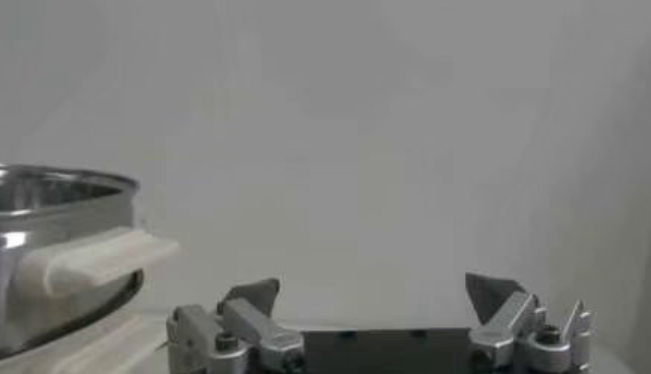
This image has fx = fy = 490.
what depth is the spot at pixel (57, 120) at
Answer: 71.0 cm
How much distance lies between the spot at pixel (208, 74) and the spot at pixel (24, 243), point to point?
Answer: 44.9 cm
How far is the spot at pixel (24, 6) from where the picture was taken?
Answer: 69.4 cm
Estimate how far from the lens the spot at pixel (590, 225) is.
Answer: 62.8 cm
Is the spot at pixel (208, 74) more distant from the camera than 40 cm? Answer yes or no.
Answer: yes
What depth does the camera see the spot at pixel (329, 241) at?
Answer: 67.8 cm
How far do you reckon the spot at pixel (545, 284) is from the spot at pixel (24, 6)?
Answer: 80.2 cm
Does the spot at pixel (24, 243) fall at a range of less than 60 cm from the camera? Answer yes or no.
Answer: yes
